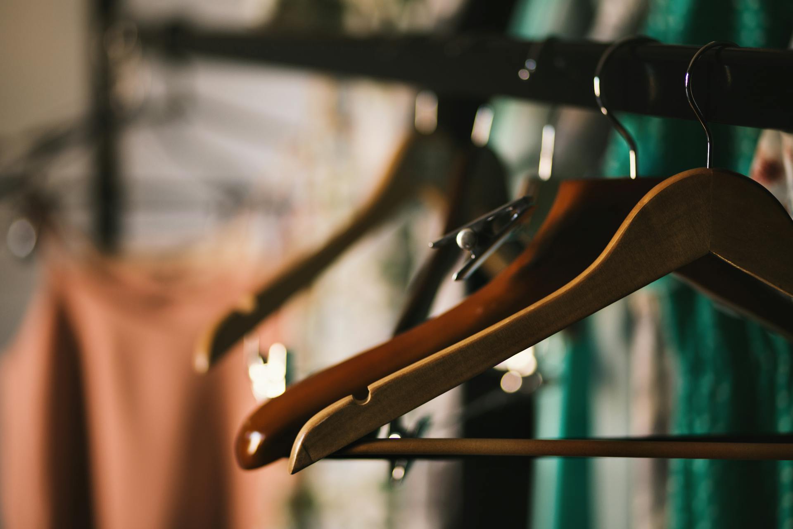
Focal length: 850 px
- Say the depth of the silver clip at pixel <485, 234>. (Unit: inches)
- I'd estimate 15.2 inches.
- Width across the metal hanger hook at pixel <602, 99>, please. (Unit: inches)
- It's about 1.5 inches across.
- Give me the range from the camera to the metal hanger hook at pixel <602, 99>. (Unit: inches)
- Its depth is about 15.8 inches.
